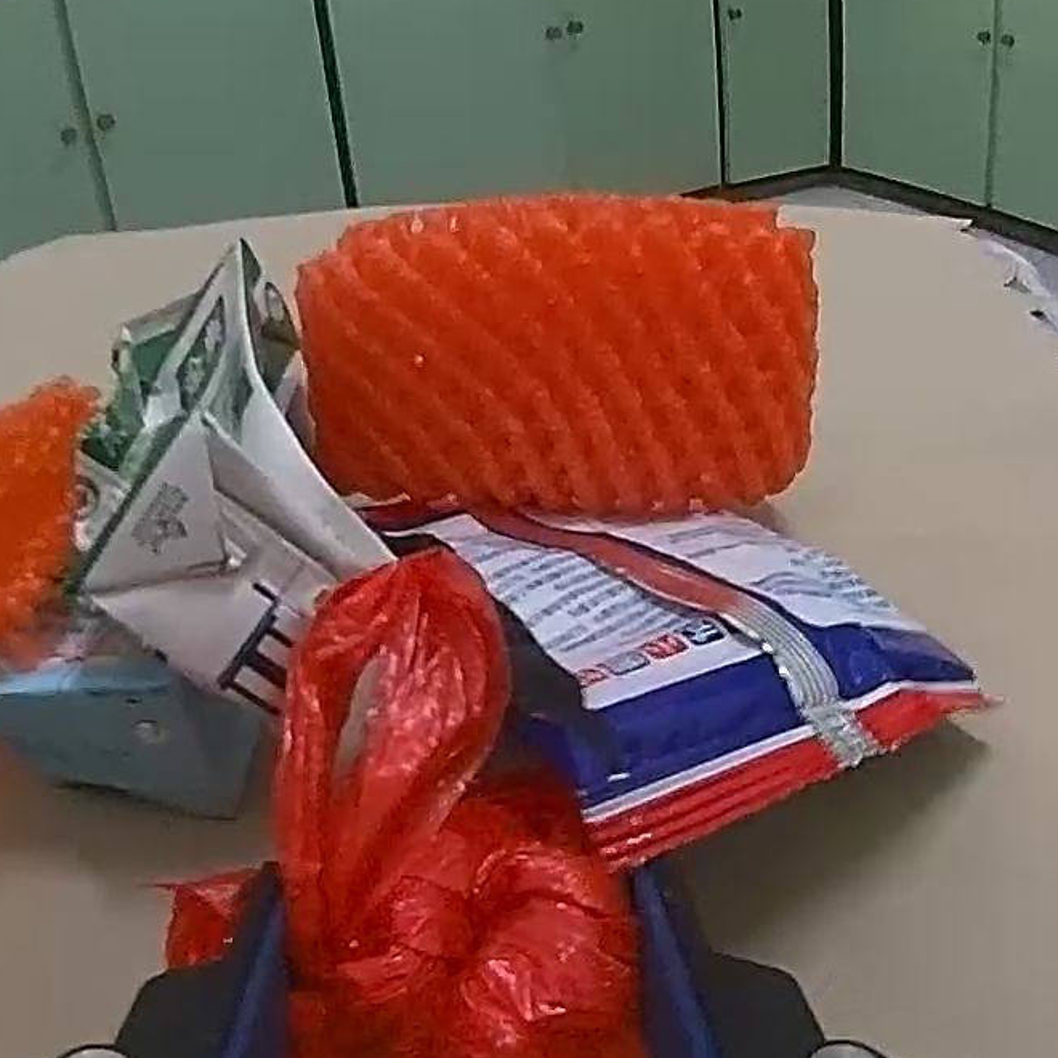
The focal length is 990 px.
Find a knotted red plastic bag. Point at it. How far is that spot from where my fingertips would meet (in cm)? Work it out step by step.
Where the fingertips would meet: at (473, 903), depth ≈ 12.9 cm
Knotted red plastic bag: at (460, 940), depth ≈ 10.6 cm
Forward = object depth - fingertip depth = 10.6 - 12.9 = -2.3 cm
Right of the fingertips ≈ -0.2 cm
Down from the fingertips ≈ -0.2 cm
Total distance = sqrt(forward^2 + right^2 + down^2) = sqrt((-2.3)^2 + (-0.2)^2 + (-0.2)^2) = 2.3 cm
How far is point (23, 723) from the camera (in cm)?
16.1
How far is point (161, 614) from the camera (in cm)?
14.2
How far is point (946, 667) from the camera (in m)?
0.151
